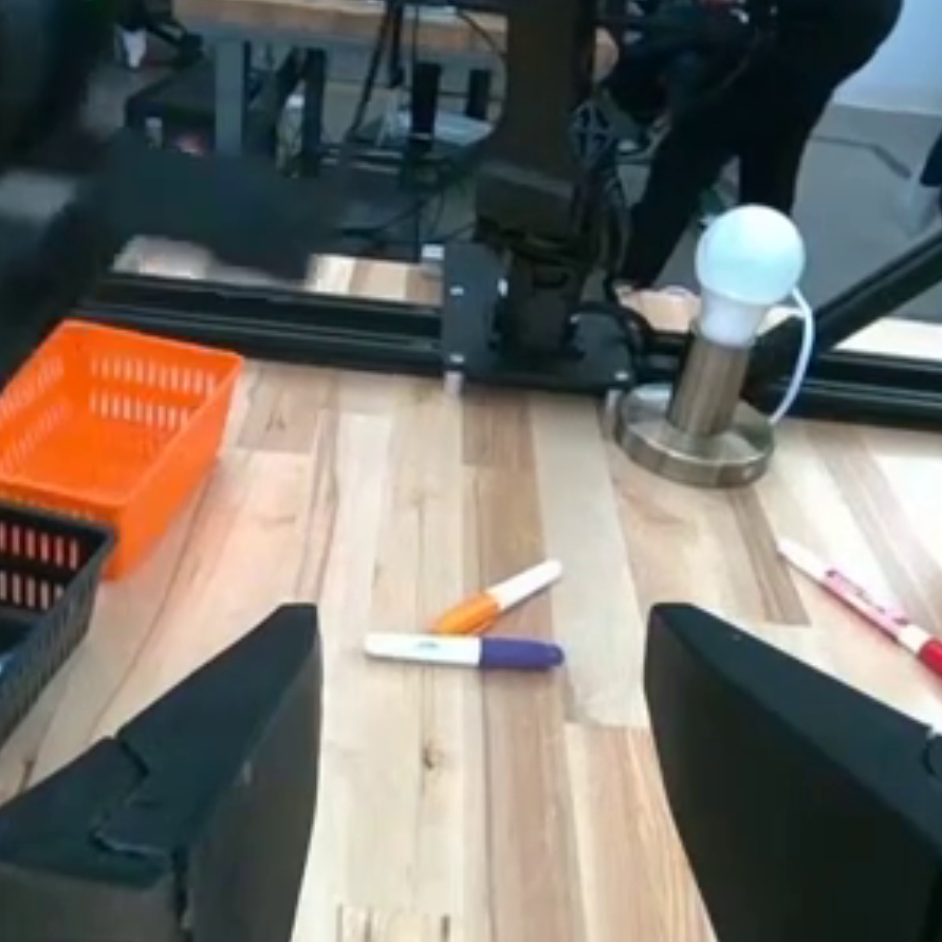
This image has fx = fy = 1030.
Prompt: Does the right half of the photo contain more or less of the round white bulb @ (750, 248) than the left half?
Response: more

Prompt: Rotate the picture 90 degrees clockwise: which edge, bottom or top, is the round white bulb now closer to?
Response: bottom

